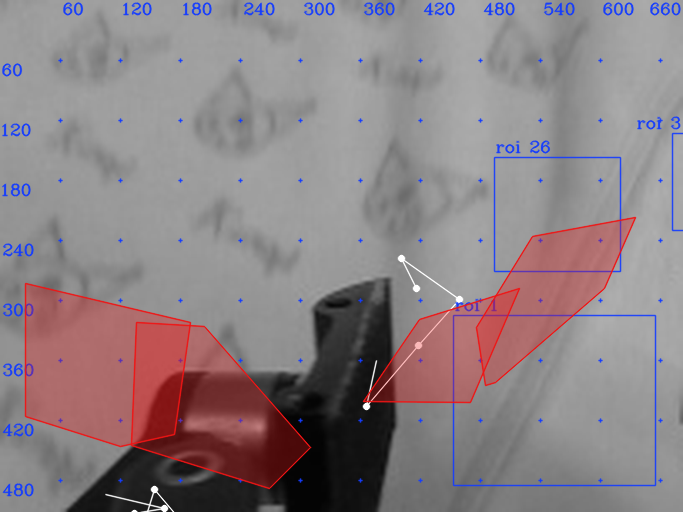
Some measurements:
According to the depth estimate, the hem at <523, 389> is one hundred thirty-three millimetres from the camera.
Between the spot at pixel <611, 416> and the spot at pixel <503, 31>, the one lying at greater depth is the spot at pixel <503, 31>.
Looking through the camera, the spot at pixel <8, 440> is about one hundred forty-five millimetres away.
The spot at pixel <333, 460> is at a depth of seventy millimetres.
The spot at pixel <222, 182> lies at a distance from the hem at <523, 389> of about eighty-nine millimetres.
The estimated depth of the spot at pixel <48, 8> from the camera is two hundred forty millimetres.
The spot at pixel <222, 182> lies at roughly one hundred eighty-one millimetres from the camera.
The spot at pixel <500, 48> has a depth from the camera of one hundred ninety-nine millimetres.
